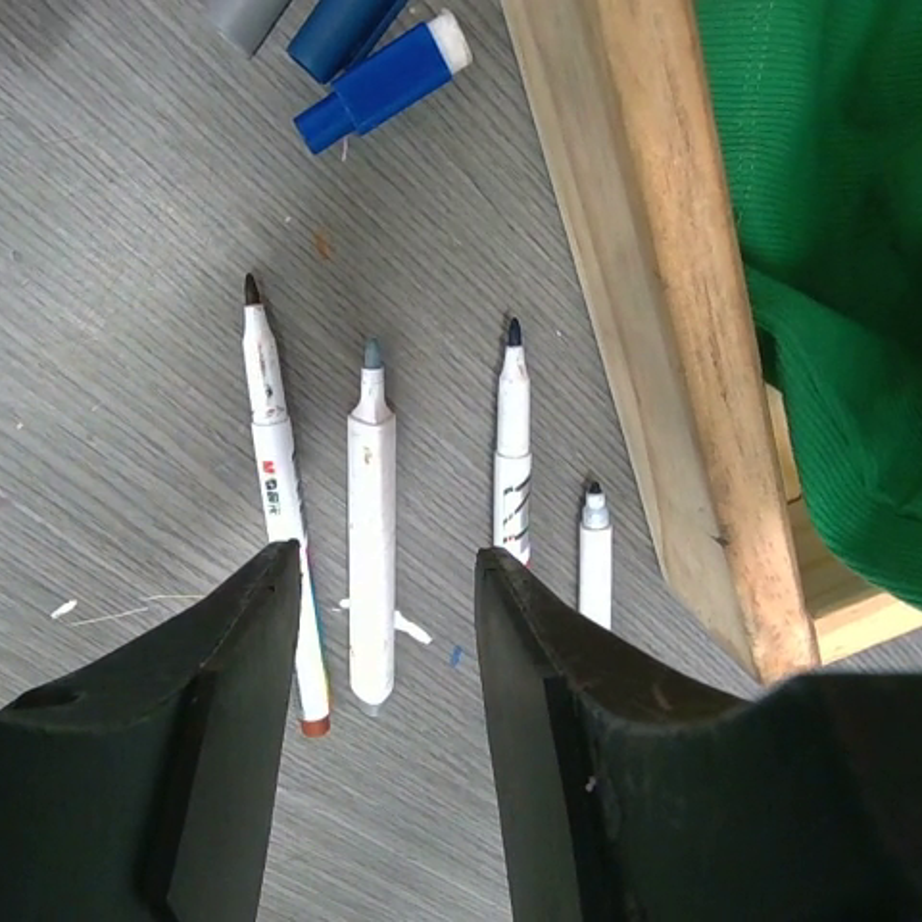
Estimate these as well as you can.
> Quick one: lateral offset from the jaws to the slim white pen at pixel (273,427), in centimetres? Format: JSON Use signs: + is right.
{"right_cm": -2.9}
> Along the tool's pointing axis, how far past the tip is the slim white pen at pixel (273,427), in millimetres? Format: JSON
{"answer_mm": 48}
